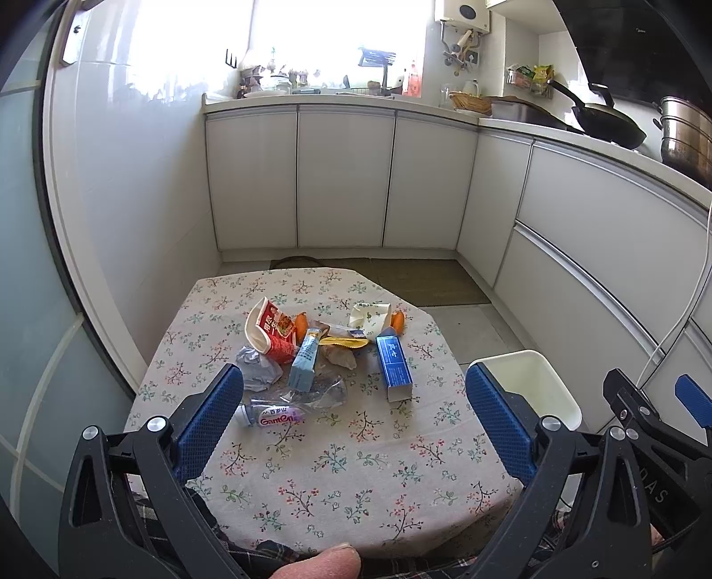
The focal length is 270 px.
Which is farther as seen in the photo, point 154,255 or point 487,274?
point 487,274

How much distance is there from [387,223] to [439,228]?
273 mm

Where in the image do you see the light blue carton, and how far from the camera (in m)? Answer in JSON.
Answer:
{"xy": [305, 360], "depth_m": 0.385}

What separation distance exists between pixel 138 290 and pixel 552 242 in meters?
1.229

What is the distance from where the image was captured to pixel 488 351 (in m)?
0.891

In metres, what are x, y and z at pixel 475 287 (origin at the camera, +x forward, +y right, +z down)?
(1.235, 0.571, -0.018)

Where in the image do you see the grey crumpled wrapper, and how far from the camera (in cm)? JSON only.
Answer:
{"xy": [259, 368], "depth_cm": 40.6}

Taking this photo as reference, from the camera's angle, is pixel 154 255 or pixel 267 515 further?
pixel 154 255

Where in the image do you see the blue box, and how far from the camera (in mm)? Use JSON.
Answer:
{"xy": [393, 368], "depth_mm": 423}

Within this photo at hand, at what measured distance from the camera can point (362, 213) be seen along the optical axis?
3.965 feet

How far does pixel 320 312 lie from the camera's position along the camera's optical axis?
60.1 centimetres

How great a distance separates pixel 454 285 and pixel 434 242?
254mm

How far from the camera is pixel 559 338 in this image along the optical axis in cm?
67.9

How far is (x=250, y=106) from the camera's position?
0.857 meters

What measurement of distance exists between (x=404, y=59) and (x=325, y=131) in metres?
0.953

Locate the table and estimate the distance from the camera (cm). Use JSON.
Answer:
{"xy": [337, 463], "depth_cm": 33.2}

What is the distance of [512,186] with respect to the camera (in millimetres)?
871

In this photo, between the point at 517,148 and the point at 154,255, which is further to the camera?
the point at 517,148

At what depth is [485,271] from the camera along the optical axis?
1.124 meters

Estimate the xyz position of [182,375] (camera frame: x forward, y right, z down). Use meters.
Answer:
(0.423, -0.325, 0.158)

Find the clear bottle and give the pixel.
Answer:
(275, 414)

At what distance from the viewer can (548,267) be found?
735 mm
